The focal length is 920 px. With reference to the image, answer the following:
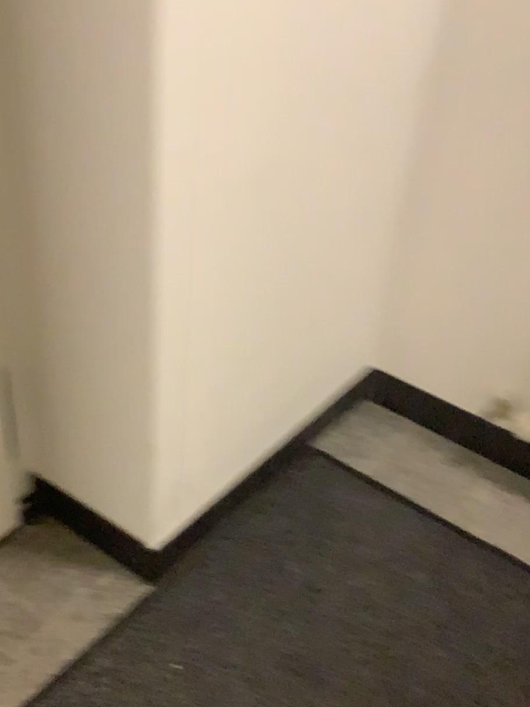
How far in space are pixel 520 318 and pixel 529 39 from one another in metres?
0.53

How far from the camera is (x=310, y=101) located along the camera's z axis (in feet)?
4.89

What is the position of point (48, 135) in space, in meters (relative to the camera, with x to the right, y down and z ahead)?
(-0.31, -0.31, 1.31)

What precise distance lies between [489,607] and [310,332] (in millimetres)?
626

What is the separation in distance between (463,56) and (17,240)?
86 cm

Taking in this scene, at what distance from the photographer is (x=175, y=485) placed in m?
1.66

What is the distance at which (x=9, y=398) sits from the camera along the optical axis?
164 centimetres

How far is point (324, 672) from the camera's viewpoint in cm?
158

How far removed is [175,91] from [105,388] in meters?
0.52

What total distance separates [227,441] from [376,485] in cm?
39

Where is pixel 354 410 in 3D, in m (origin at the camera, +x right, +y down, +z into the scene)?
(0.21, 0.13, 2.16)

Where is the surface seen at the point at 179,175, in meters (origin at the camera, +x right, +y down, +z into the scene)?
(-0.12, -0.25, 1.29)

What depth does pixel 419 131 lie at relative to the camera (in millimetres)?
1828

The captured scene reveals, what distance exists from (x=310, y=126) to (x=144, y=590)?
0.88 m

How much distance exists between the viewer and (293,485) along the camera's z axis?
1.95 meters

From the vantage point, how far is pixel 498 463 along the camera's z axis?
2.03 metres

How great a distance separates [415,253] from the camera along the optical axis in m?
1.96

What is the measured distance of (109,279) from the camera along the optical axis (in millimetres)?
1376
